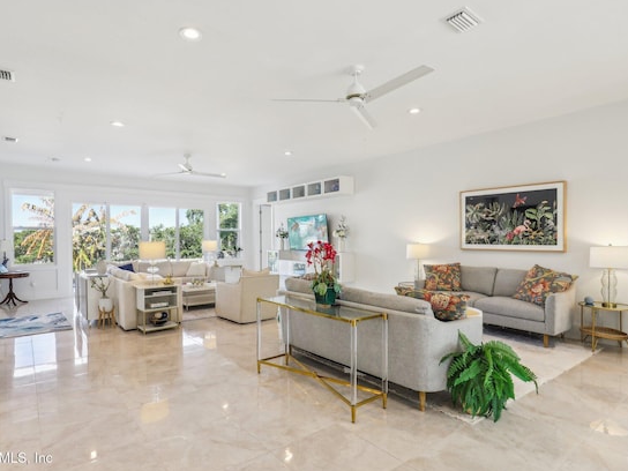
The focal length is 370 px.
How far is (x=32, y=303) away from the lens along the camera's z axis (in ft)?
23.0

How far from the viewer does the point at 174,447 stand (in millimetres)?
2262

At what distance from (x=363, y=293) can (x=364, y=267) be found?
14.1 ft

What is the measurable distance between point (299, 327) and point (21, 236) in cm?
698

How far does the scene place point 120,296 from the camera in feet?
16.9

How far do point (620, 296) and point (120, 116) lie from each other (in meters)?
6.23

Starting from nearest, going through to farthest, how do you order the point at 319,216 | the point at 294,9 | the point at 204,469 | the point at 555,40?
the point at 204,469
the point at 294,9
the point at 555,40
the point at 319,216

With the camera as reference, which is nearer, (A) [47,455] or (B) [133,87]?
(A) [47,455]

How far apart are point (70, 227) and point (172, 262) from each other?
90.7 inches

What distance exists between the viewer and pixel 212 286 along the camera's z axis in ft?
21.9

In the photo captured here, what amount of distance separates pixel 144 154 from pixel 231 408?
504cm

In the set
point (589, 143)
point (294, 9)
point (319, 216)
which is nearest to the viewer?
point (294, 9)

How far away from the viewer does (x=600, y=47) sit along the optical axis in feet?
10.2

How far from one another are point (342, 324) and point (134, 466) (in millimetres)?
1821

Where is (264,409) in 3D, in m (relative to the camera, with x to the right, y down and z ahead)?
(-0.37, 1.30, 2.79)

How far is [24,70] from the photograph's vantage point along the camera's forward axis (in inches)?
124

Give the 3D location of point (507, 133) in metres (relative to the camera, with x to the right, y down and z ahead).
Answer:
(2.69, -1.43, 5.37)

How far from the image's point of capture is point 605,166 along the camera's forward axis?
4.59 metres

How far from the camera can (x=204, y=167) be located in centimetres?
777

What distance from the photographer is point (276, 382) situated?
3.30m

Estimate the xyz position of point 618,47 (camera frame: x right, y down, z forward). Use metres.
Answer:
(2.43, -1.50, 3.12)

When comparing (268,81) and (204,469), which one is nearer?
(204,469)
